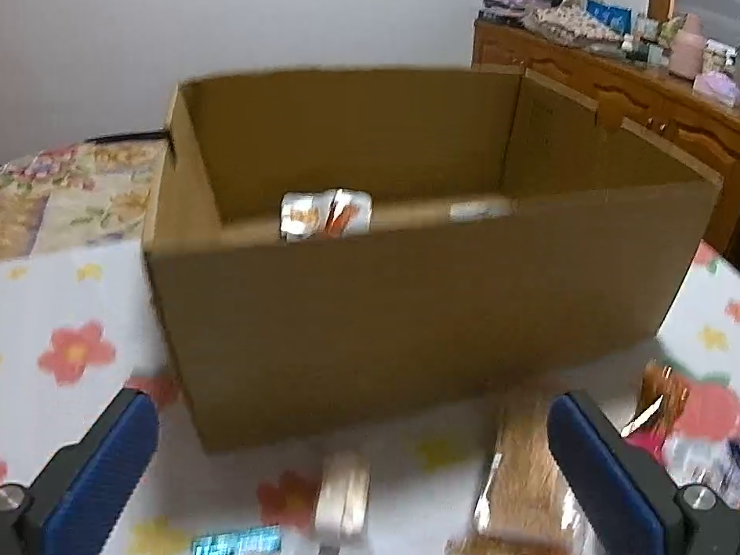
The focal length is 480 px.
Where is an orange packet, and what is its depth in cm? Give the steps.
Position in the image: (328, 212)
Endpoints: (279, 218), (371, 210)
Apparent span = √((371 − 279)² + (218 − 210)²) = 92 px
Actual span ≈ 7.0 cm
Depth = focal length × actual span / apparent span = 480 × 7.0 / 92 = 36.5 cm
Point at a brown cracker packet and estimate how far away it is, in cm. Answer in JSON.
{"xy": [528, 498], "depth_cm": 18.2}
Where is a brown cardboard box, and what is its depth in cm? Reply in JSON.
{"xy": [422, 318], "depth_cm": 19.8}
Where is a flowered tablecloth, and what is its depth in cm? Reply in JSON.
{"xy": [46, 350], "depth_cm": 26.4}
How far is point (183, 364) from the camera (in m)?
0.177
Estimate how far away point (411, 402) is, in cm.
23.6
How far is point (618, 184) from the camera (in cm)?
31.2
